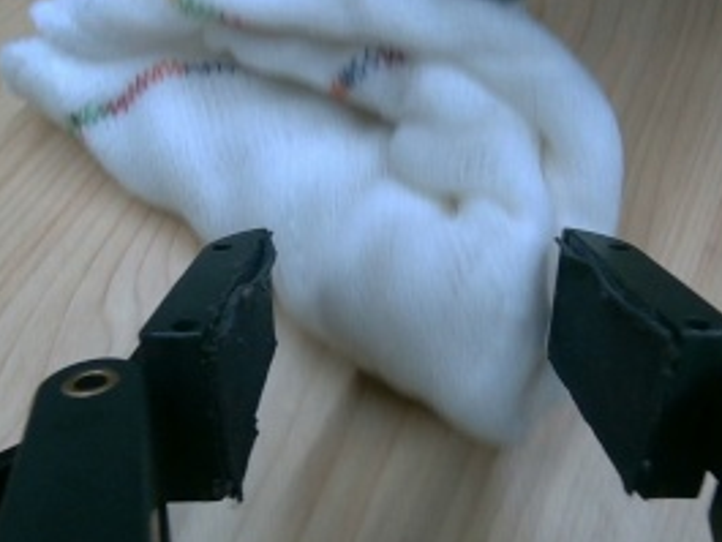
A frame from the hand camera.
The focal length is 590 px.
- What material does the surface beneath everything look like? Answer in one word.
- Wood
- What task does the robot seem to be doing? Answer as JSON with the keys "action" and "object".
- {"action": "reaching to grasp", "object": "white cloth"}
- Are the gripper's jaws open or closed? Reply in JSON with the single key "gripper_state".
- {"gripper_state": "open"}
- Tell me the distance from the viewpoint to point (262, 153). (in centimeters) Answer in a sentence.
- Its depth is about 13.5 centimeters.
